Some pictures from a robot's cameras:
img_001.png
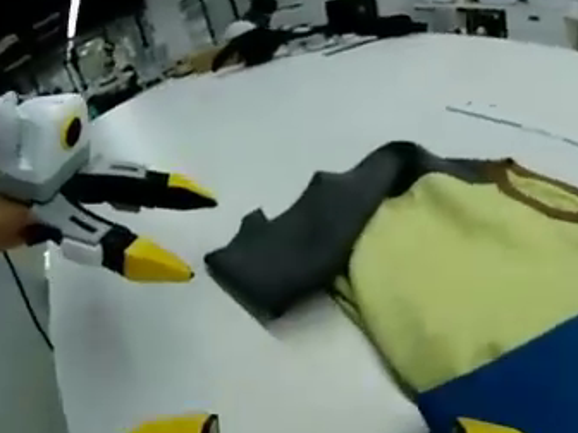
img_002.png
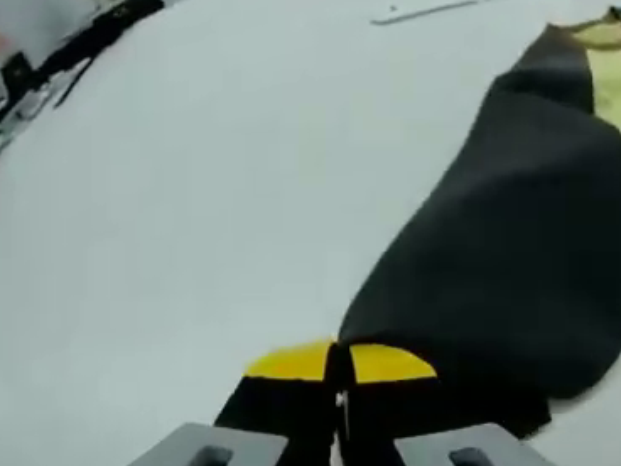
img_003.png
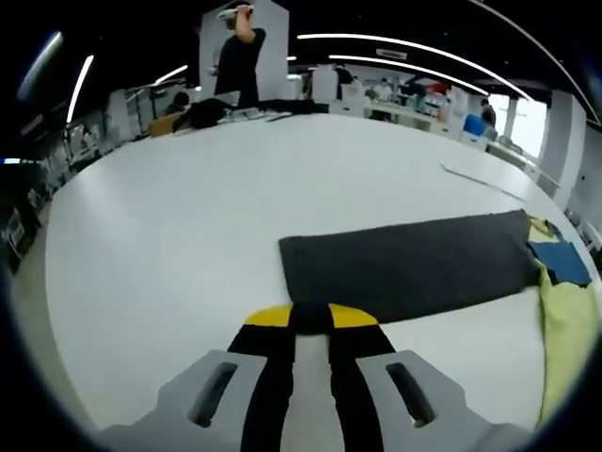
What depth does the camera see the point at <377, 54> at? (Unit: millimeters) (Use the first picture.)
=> 900 mm
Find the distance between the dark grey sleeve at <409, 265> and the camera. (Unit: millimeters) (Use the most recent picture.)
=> 153 mm
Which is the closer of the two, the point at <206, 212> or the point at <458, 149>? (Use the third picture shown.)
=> the point at <206, 212>
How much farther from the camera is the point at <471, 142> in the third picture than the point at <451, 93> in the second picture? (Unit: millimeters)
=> 1331 mm
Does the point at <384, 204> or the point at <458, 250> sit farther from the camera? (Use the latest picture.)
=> the point at <384, 204>
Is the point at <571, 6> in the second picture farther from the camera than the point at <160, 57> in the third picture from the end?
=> no
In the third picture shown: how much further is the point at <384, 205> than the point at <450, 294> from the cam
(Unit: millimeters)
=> 116 mm
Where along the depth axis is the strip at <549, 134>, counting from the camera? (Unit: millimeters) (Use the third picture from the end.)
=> 359 mm
